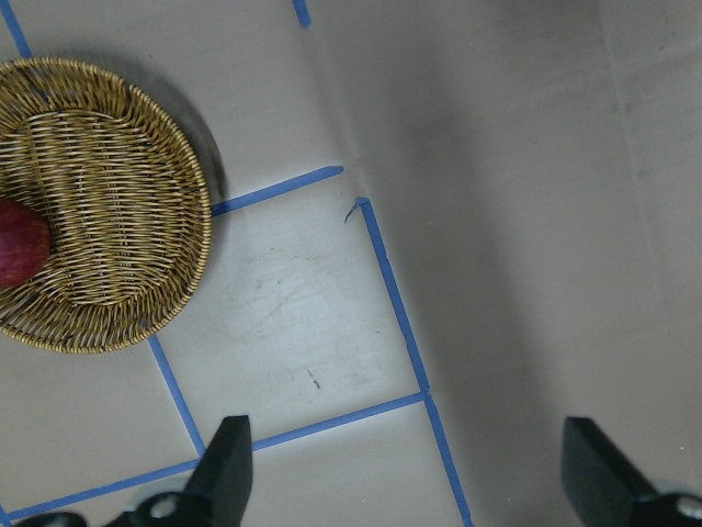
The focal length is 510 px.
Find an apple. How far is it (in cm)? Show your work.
Location: (25, 236)
Edges: (25, 205), (25, 281)
Span in the image = 281 − 205 = 76 px
True span ≈ 6.3 cm
Depth = focal length × true span / span in the image = 510 × 6.3 / 76 = 42.3 cm
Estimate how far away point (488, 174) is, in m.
0.451
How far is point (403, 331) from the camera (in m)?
0.481
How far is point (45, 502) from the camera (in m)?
0.521
